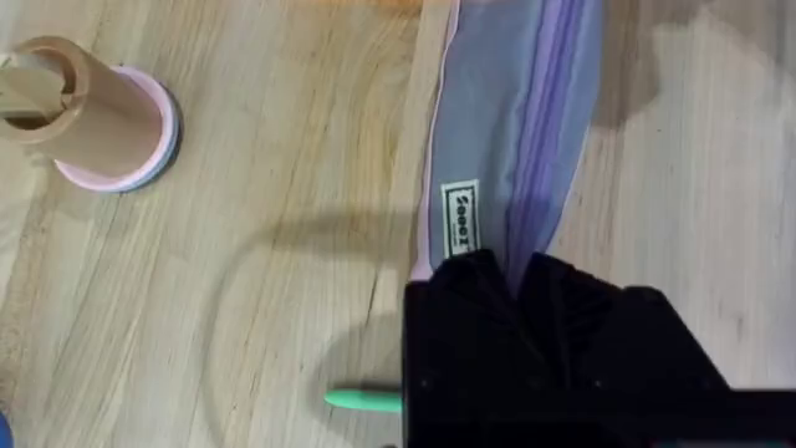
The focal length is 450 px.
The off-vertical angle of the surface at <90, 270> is 90°.
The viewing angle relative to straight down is 9°.
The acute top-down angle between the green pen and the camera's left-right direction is 4°.
